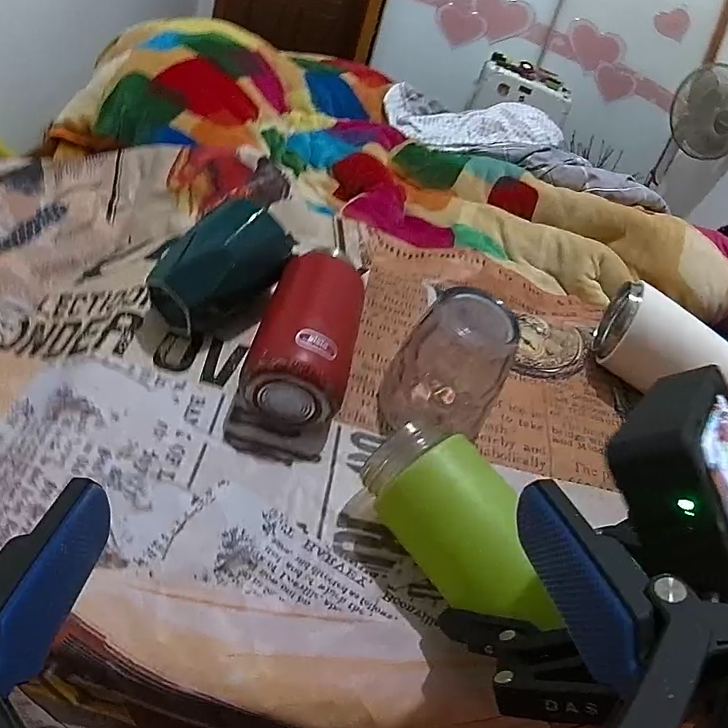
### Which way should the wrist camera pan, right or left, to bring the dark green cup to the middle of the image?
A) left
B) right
A

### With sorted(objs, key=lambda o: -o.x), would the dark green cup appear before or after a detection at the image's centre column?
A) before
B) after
B

